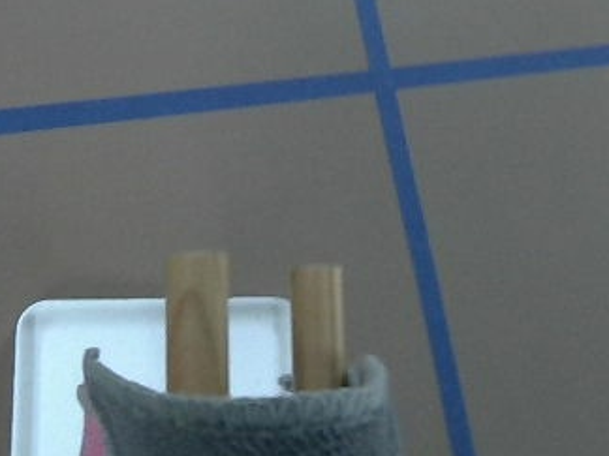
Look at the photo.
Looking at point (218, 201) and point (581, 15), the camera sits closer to point (218, 201).
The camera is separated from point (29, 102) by 12.8 inches.
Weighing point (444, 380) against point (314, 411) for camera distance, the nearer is point (314, 411).
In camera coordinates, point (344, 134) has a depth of 14.6 inches.
